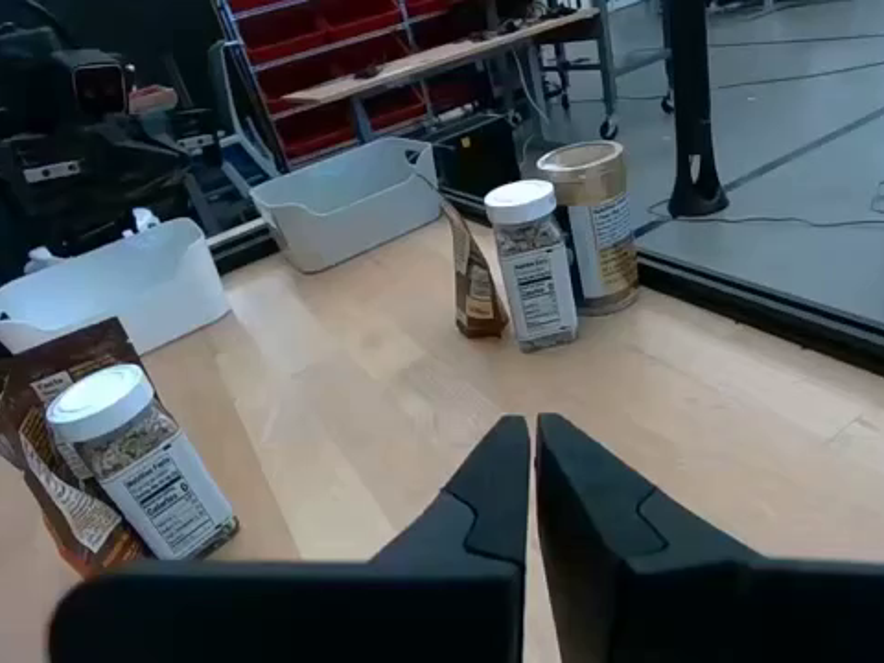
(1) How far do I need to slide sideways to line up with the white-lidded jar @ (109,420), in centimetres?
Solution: 17.5 centimetres left.
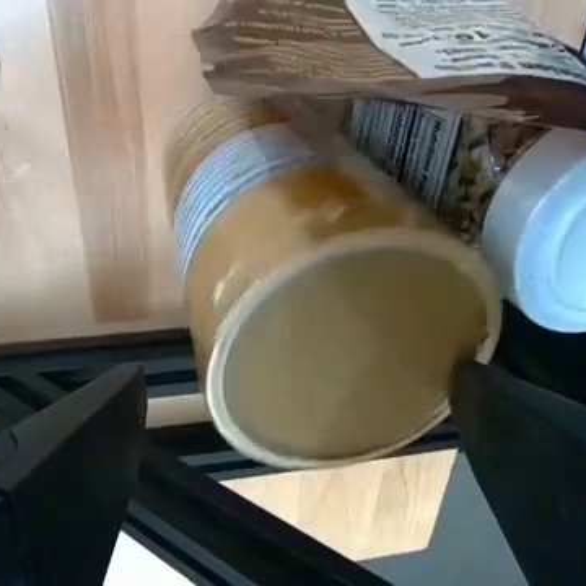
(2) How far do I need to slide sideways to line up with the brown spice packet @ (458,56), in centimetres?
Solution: 2.5 centimetres right.
